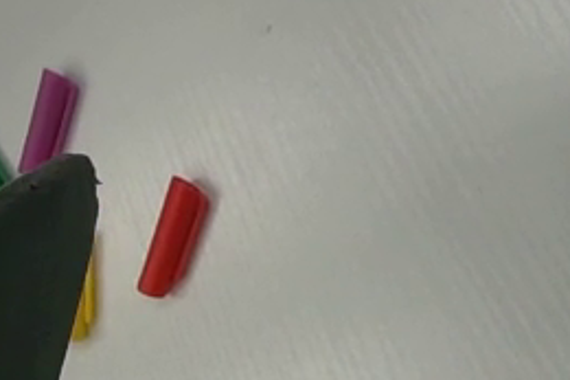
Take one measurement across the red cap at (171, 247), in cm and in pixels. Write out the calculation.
Physical size ≈ 4.0 cm
Opposite edges: (156, 295), (192, 185)
Size in pixels = √((192 − 156)² + (295 − 185)²) = 116 px
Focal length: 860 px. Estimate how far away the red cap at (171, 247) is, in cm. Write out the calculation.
Distance = focal length × physical size / size in pixels = 860 × 4.0 / 116 = 29.7 cm
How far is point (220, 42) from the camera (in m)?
0.314
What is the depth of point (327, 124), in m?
0.292
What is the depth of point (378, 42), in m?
0.289
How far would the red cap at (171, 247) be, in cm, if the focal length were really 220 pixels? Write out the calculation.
Distance = focal length × physical size / size in pixels = 220 × 4.0 / 116 = 7.6 cm
